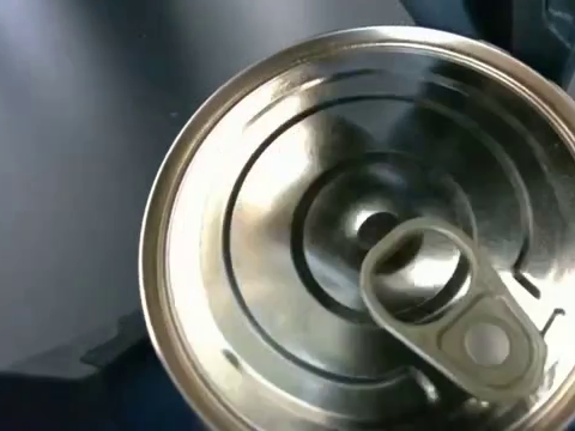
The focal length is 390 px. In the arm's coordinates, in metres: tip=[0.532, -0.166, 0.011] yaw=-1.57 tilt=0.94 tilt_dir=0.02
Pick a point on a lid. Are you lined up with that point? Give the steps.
Lid: at (389, 126)
Where the gripper would land if lowered vertically: (377, 287)
Gap right in the picture ≈ 0.003 m
Gap up in the picture ≈ 0.023 m
Picture right, in the arm's axes = (cos(yaw), sin(yaw)) = (cos(-1.57), sin(-1.57)) = (0.001, -1.000)
Picture up, in the arm's axes = (-sin(yaw), cos(yaw)) = (1.000, 0.001)
Move = gap right × picture right + gap up × picture up = 0.003 × (0.001, -1.000) + 0.023 × (1.000, 0.001) = (0.023, -0.003) m
Goal = tip + move = (0.532, -0.166) + (0.023, -0.003) = (0.555, -0.169) m
Length of the move = √(0.023² + (-0.003)²) = 0.023 m
Lined up (within 0.02 m)? 0.023 ≥ 0.02, so no
